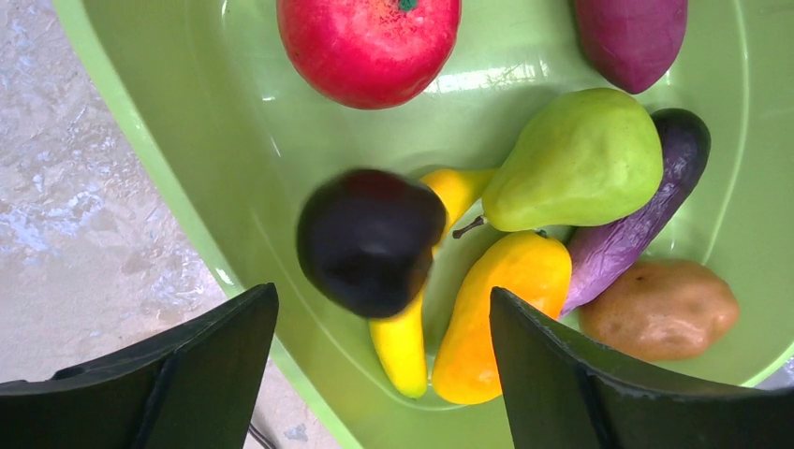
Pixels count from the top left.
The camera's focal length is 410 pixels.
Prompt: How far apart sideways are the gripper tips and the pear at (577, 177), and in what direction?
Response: Right by 88mm

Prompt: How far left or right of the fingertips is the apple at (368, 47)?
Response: Left by 4mm

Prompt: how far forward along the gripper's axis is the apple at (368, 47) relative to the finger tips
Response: 58mm

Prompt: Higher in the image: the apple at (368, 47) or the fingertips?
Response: The apple at (368, 47)

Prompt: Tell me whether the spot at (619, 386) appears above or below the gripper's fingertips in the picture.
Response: Below

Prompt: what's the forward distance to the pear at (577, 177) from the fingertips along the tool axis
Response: 60mm

